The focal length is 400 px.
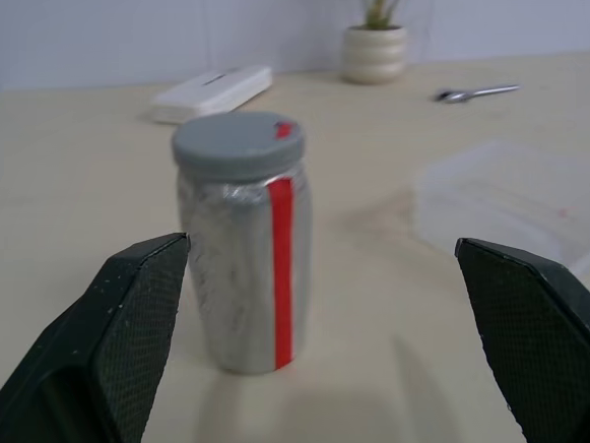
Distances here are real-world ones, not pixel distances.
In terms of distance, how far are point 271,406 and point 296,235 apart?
0.261 feet

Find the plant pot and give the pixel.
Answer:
[373, 52]

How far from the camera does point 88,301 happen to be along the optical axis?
0.220ft

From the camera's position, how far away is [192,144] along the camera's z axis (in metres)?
0.14

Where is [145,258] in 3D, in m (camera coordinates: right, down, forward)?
(-0.028, 0.007, 0.078)

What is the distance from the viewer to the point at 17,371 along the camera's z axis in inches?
2.26

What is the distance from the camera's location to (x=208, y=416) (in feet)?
0.57

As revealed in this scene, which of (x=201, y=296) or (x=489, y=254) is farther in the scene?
(x=201, y=296)

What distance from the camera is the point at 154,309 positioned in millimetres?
79

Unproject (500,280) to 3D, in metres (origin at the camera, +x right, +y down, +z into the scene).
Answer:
(0.042, 0.012, 0.082)

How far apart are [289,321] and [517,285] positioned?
116 millimetres

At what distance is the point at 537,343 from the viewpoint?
0.229 feet

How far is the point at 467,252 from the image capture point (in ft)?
0.32

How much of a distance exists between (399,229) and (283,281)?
13.9cm

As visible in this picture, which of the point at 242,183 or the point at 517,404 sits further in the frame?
the point at 242,183

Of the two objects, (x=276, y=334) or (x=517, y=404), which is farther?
(x=276, y=334)

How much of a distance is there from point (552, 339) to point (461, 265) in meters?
0.04

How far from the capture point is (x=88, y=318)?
0.06 meters
